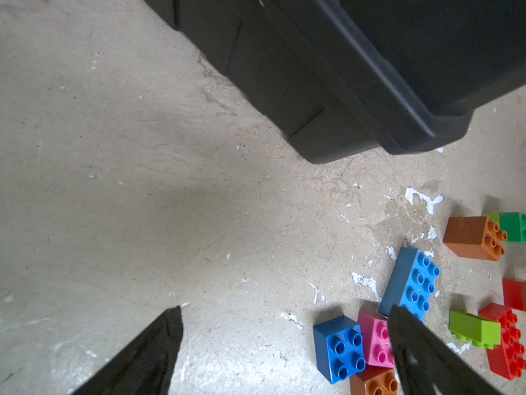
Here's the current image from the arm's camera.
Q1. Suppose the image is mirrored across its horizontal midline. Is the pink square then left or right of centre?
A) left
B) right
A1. B

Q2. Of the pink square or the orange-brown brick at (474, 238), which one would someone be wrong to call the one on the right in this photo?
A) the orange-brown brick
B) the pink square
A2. B

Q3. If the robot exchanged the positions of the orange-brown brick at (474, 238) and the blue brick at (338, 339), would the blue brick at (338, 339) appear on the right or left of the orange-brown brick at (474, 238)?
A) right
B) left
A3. A

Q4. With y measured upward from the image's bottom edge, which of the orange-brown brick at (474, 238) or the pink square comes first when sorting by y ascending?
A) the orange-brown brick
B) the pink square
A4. B

